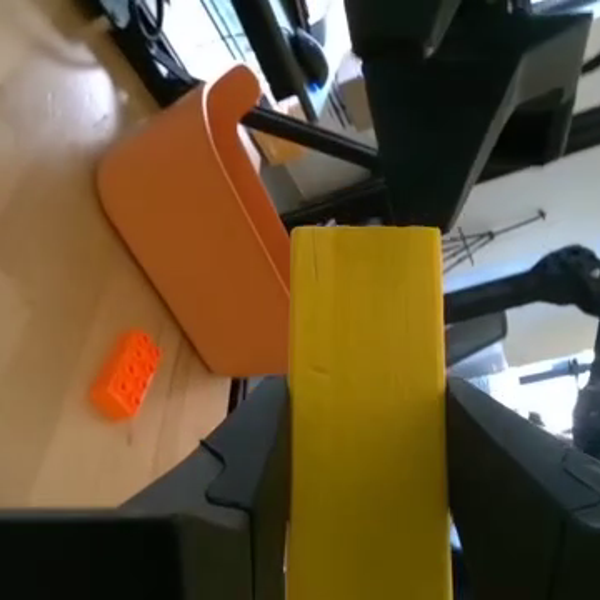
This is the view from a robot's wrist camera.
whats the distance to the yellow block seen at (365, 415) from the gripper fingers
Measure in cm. Distance is 1.3 centimeters.
